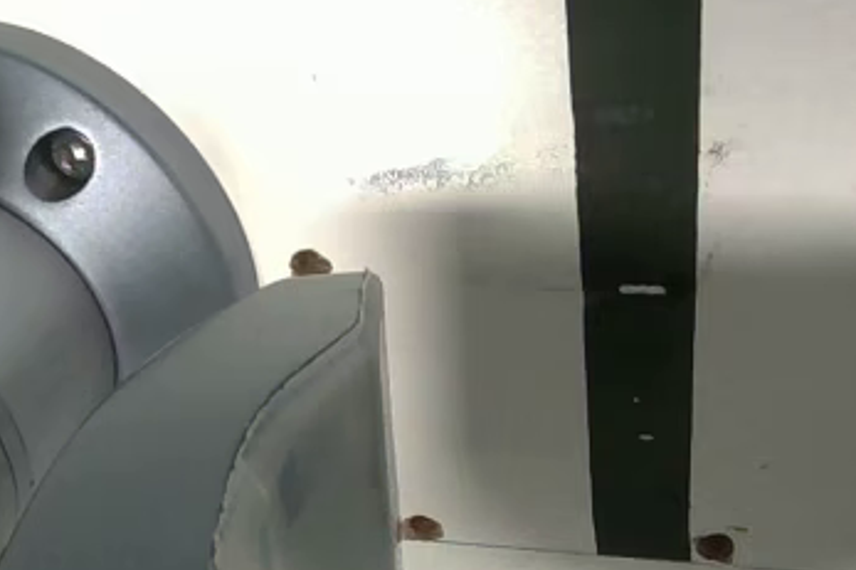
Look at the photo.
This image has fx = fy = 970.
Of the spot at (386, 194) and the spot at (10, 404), the spot at (386, 194) is lower.
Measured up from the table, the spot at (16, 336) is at 1.7 in.
